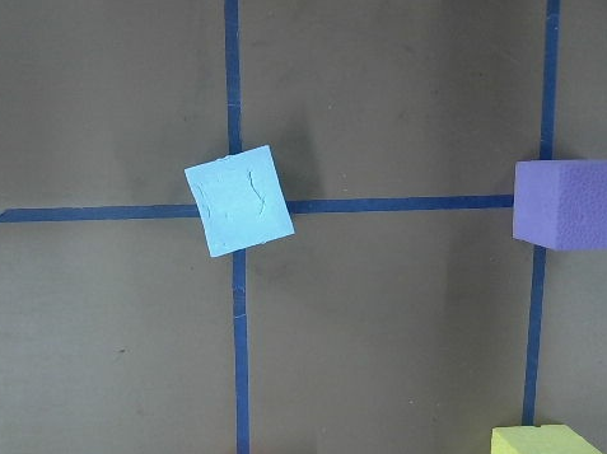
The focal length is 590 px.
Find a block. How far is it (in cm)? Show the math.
Position in the image: (574, 205)
Edge pixels: (579, 160), (579, 249)
Size in pixels = 249 − 160 = 89 px
Real size ≈ 5.9 cm
Depth = focal length × real size / size in pixels = 590 × 5.9 / 89 = 39.1 cm
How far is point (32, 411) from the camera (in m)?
0.467
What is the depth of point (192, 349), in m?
0.464
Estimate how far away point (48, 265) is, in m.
0.448
